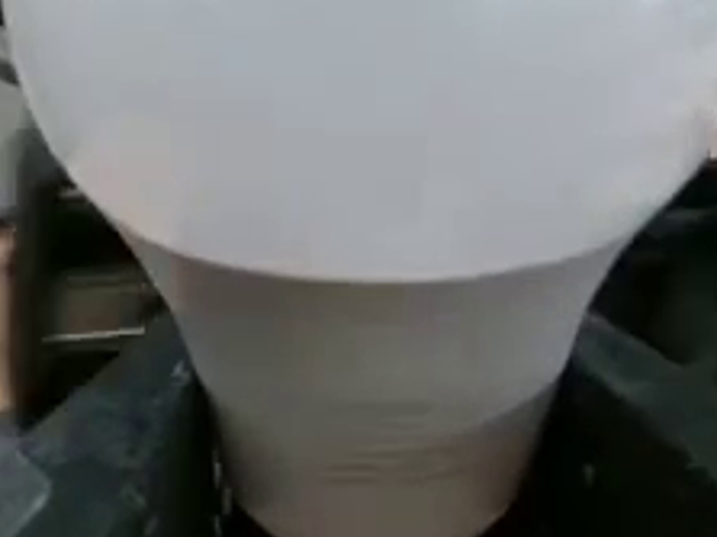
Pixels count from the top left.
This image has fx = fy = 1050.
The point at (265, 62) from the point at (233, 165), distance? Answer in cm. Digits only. 0.7
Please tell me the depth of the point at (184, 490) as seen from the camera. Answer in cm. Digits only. 8.2
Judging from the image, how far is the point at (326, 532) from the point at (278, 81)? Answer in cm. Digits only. 4.6
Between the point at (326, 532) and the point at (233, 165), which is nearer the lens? point at (233, 165)
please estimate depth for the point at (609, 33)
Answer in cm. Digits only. 6.2
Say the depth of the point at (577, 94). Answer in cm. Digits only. 6.2
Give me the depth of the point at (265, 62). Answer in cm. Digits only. 6.0
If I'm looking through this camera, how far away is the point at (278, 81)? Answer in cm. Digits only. 6.0
